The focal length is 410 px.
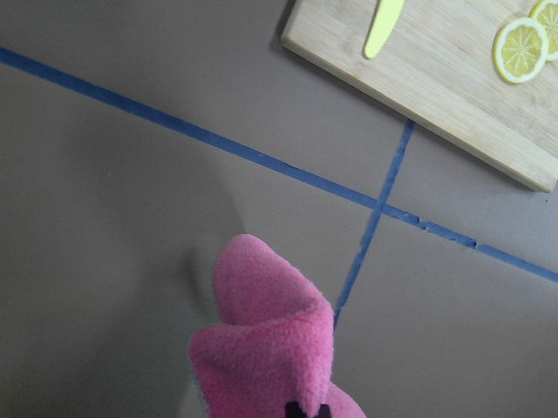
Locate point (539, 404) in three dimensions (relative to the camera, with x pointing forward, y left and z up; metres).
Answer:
(0.498, -0.322, -0.240)

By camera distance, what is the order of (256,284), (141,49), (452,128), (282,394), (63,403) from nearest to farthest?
(282,394), (256,284), (141,49), (63,403), (452,128)

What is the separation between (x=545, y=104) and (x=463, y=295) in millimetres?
212

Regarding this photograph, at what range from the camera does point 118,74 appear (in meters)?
0.296

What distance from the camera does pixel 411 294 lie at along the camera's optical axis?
411 millimetres

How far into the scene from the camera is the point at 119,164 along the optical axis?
1.004 feet

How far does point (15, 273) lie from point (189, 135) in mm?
163

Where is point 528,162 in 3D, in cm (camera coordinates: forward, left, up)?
(41.2, -25.4, 5.0)

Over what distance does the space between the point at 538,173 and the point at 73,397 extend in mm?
481

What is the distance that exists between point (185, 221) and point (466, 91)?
0.921 feet

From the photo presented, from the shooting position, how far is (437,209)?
1.326 ft

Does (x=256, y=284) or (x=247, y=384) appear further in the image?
(x=256, y=284)

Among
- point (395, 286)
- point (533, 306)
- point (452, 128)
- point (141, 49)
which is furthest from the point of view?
point (533, 306)

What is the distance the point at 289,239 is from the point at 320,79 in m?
0.140

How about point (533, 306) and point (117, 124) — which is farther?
point (533, 306)

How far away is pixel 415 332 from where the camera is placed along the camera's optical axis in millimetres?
420

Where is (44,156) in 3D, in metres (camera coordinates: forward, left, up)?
(0.290, 0.168, 0.039)

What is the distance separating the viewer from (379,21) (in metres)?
0.335

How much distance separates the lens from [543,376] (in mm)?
493

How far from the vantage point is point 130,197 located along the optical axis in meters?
0.312

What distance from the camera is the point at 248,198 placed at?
341mm

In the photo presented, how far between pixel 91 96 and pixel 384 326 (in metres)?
0.333
